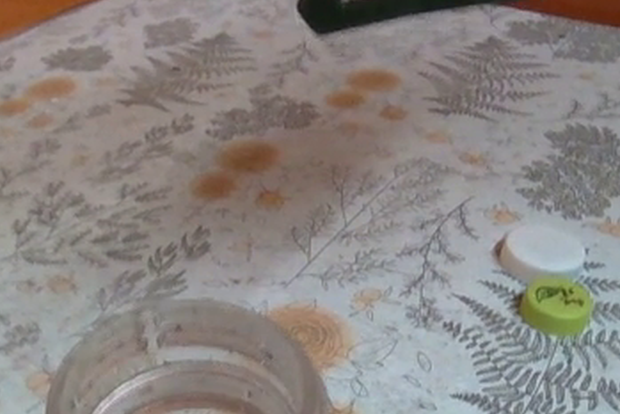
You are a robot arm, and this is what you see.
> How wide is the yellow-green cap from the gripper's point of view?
It's about 0.031m across.
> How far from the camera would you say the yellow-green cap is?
The camera is 0.319m from the yellow-green cap.
